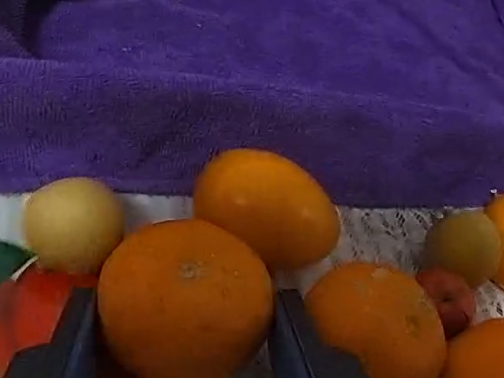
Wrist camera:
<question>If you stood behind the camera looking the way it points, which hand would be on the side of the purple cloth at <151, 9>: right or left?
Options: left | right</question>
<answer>left</answer>
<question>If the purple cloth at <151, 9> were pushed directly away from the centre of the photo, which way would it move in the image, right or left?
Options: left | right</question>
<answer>left</answer>
